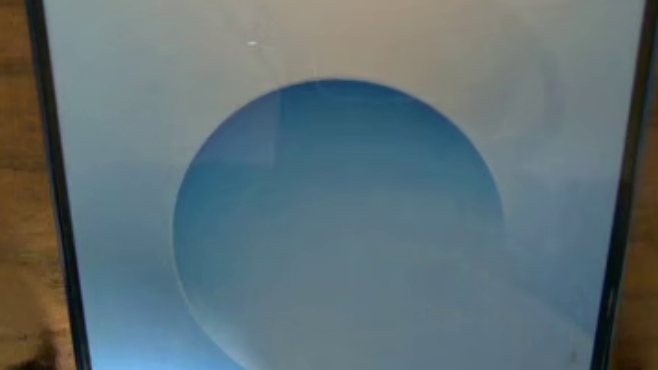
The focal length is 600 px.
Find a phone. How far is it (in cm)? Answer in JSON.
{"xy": [345, 48], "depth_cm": 7.2}
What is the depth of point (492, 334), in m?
0.085
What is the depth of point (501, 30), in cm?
7.1
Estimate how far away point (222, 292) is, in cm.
8.2
